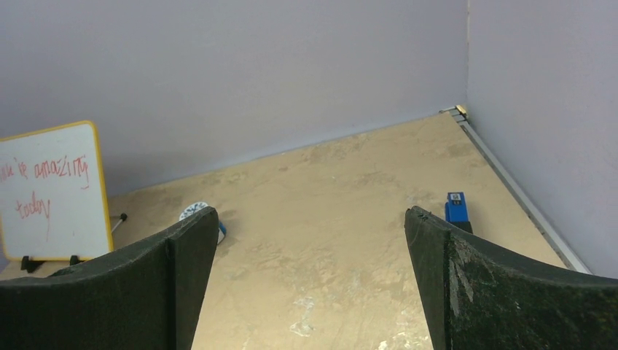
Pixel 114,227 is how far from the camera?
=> 75.0 cm from the camera.
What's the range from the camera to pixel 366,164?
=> Approximately 66.5 cm.
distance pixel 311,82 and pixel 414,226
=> About 62.8 cm, straight-line.
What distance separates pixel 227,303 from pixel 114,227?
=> Best guess: 43.3 cm.
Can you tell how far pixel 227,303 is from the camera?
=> Somewhere near 49.7 cm.
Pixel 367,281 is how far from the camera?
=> Close to 45.8 cm.
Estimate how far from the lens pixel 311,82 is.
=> Pixel 311,82 sits about 71.4 cm away.
